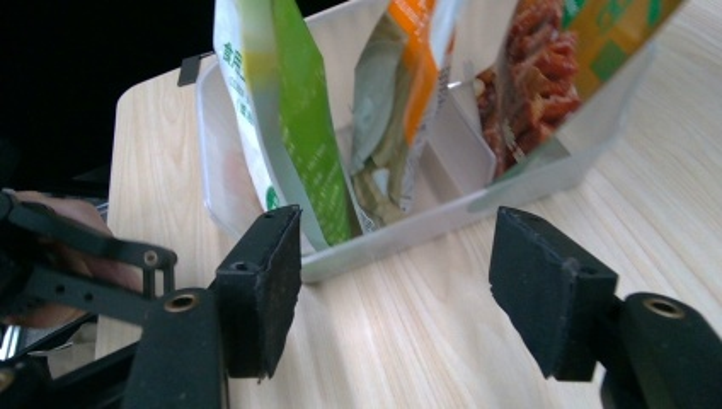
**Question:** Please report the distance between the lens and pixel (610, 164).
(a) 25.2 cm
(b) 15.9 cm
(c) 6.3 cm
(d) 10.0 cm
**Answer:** (a) 25.2 cm

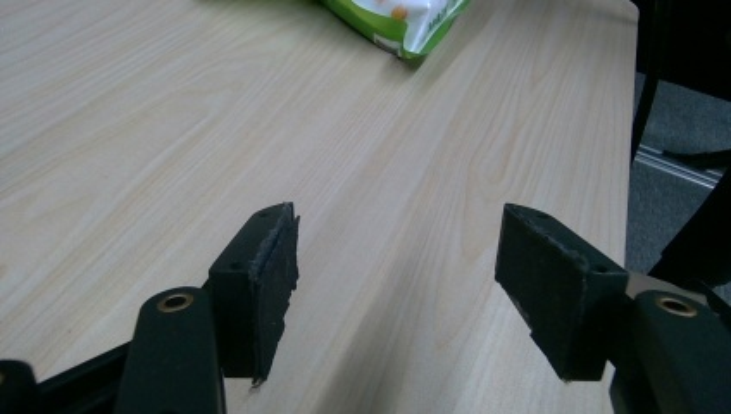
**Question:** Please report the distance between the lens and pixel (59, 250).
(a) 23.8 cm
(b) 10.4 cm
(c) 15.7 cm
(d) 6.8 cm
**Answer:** (c) 15.7 cm

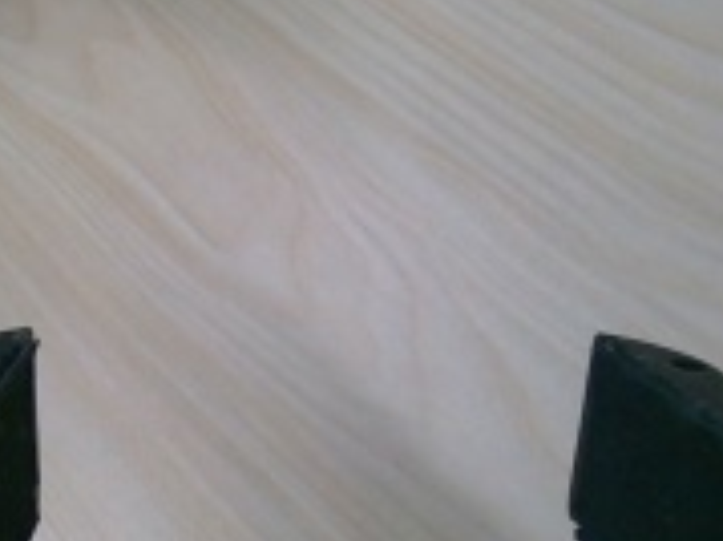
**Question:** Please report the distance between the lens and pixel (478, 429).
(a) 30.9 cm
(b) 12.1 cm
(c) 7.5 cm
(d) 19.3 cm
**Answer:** (d) 19.3 cm

